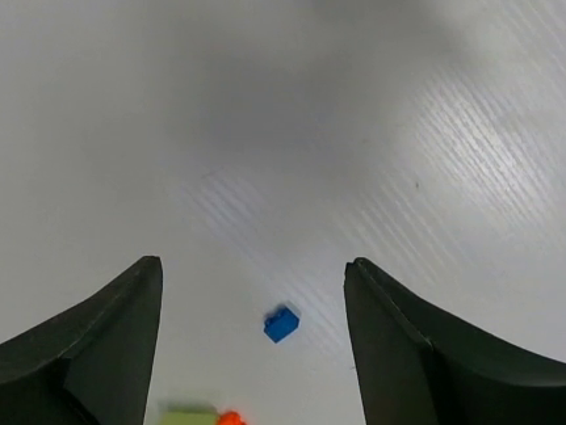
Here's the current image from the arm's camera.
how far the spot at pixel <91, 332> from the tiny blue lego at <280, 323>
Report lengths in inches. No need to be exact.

7 inches

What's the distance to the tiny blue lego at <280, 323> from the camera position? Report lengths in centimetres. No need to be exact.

26 centimetres

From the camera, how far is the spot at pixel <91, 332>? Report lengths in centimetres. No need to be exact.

9 centimetres

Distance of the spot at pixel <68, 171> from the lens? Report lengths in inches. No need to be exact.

10 inches

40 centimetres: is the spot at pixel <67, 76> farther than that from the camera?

no

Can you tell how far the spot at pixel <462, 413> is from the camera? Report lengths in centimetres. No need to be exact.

7 centimetres

